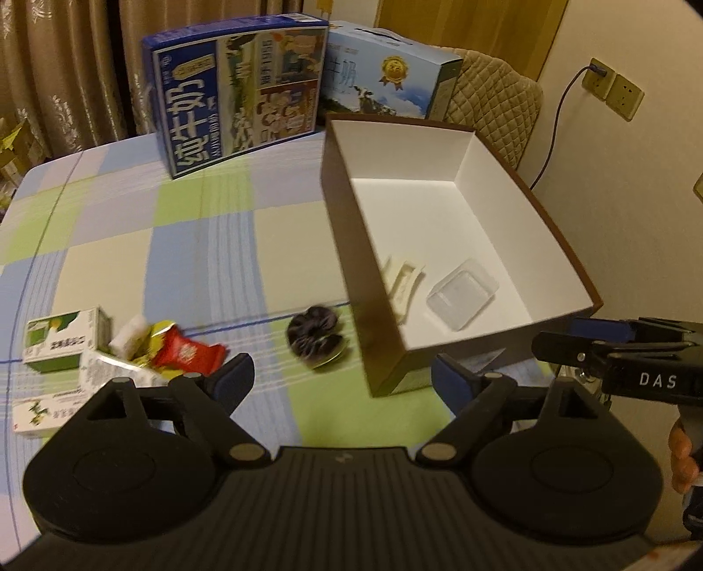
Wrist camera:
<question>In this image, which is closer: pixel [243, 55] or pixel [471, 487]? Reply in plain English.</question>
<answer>It looks like pixel [471, 487] is nearer.</answer>
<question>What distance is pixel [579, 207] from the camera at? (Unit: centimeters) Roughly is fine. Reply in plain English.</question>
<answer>68 centimeters from the camera.</answer>
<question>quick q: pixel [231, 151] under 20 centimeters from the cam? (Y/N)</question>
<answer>N</answer>
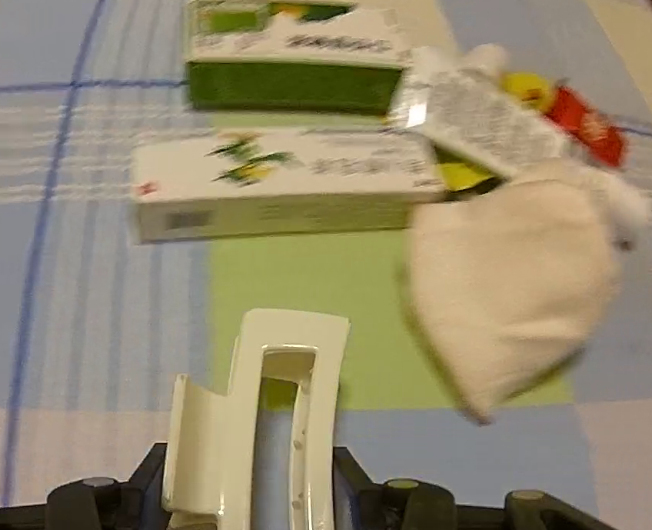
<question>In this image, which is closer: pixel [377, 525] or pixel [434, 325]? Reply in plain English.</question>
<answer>It looks like pixel [377, 525] is nearer.</answer>
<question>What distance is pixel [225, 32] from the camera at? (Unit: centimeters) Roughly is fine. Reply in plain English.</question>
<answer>26 centimeters from the camera.</answer>
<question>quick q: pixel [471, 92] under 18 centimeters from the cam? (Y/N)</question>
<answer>N</answer>
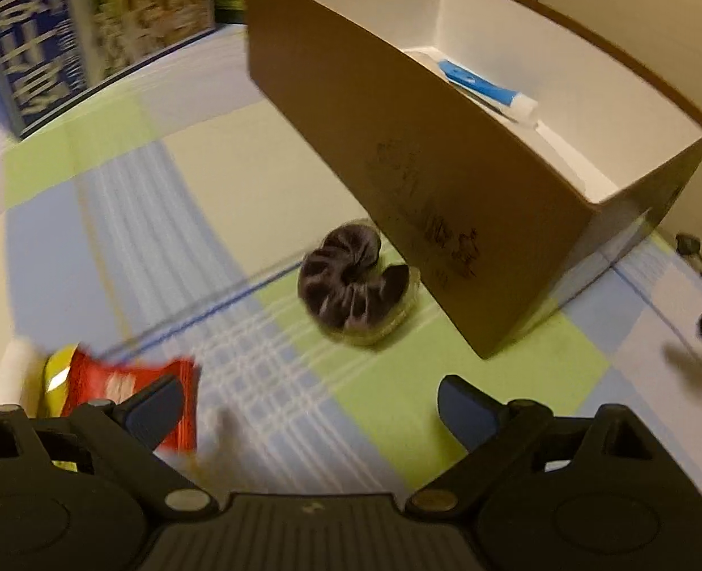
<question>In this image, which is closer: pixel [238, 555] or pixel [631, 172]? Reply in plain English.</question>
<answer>It looks like pixel [238, 555] is nearer.</answer>
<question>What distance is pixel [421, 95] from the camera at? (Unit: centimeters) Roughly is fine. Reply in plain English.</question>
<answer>18 centimeters from the camera.</answer>
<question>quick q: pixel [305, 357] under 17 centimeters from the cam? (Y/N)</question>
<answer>N</answer>
